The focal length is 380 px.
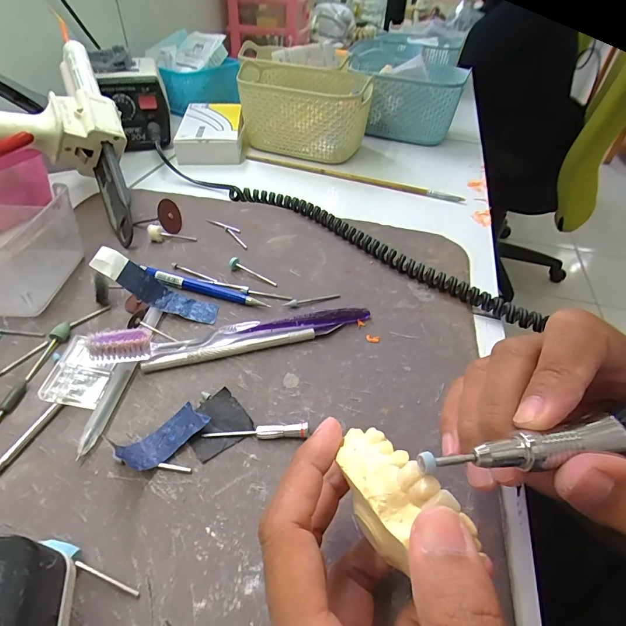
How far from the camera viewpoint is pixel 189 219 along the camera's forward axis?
0.38m

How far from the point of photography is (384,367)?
0.26m

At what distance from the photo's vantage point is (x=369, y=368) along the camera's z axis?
0.842 feet

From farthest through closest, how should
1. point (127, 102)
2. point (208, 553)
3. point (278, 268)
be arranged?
point (127, 102) → point (278, 268) → point (208, 553)

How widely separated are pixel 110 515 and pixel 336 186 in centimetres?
41.4

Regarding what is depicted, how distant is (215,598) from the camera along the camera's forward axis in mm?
163

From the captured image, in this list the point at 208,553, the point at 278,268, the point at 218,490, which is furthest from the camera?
the point at 278,268

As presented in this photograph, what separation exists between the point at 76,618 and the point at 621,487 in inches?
8.21

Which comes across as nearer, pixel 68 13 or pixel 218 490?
pixel 218 490

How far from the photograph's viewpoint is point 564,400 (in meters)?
0.13

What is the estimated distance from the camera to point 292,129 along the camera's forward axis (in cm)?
47.5

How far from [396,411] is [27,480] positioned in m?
0.20

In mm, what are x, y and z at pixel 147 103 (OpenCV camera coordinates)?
(-204, -258, 470)

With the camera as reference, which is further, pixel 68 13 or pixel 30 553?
pixel 68 13

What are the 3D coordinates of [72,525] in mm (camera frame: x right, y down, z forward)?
(-114, 101, 181)

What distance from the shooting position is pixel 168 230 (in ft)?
1.16

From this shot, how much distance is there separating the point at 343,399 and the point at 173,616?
132 mm

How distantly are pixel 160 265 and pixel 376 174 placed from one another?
309 millimetres

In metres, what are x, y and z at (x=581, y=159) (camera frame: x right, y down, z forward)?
(0.758, -0.433, 1.076)

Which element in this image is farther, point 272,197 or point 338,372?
point 272,197

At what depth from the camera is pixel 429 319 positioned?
295 mm

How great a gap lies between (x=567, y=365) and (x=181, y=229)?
0.34 meters

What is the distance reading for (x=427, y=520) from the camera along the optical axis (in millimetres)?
111
